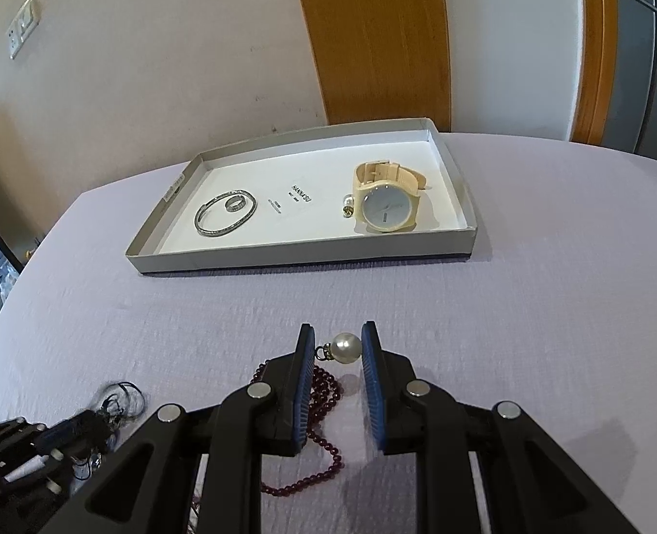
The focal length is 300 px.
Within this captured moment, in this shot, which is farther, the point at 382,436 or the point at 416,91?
the point at 416,91

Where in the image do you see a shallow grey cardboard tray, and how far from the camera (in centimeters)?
(291,260), 21.4 centimeters

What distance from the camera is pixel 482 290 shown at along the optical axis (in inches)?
6.96

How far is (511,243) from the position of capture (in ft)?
0.65

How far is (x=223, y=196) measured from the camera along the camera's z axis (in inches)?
12.18

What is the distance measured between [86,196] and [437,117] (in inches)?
27.05

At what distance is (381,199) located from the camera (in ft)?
0.68

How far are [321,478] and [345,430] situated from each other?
0.03m

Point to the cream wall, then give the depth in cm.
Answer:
(145,64), 31.5 cm

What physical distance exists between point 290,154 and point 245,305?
214 millimetres

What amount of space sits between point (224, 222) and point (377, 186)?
0.16m

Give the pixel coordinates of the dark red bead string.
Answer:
(336, 456)

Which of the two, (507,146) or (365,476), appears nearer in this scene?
(365,476)

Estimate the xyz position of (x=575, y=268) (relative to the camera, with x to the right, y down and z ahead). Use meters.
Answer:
(0.185, 0.002, 0.167)

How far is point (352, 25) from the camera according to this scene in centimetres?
25.6

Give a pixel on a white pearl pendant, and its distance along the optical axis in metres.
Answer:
(345, 348), 0.122 metres

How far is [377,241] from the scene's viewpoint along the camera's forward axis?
192mm

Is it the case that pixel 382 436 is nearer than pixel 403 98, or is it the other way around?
pixel 382 436

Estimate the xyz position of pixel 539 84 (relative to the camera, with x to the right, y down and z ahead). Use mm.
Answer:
(274, -238, 262)

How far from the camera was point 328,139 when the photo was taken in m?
0.33

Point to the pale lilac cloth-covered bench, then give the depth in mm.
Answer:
(557, 282), 165 mm

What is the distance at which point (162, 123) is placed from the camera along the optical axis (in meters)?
0.40
